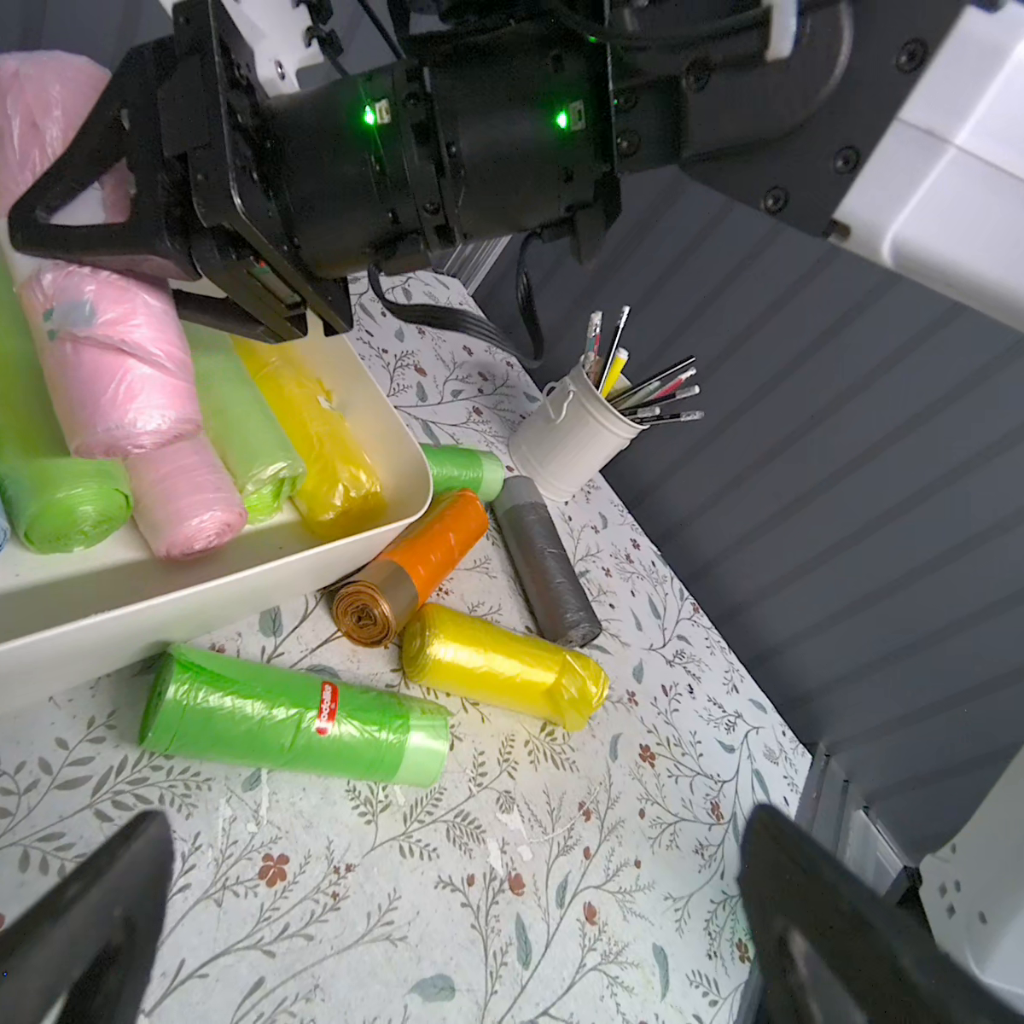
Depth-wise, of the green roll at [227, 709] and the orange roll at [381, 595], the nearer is the green roll.
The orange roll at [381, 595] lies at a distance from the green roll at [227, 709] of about 10.7 centimetres.
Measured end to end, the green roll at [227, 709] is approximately 14.5 centimetres.
